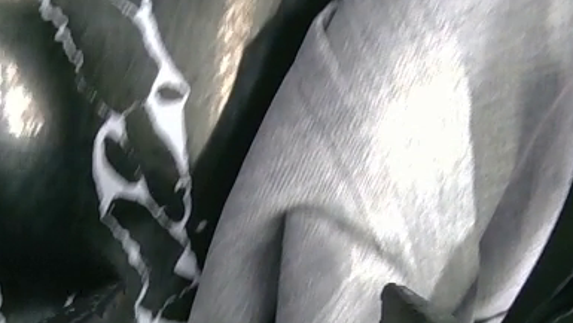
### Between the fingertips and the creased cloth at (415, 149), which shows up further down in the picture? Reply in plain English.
The fingertips are further down in the picture.

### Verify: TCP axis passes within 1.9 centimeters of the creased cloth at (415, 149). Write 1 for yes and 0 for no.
0

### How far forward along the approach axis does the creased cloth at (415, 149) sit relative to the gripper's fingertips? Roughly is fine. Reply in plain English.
In the gripper's forward direction, the gap from the tips to the creased cloth at (415, 149) measures 4 centimeters.

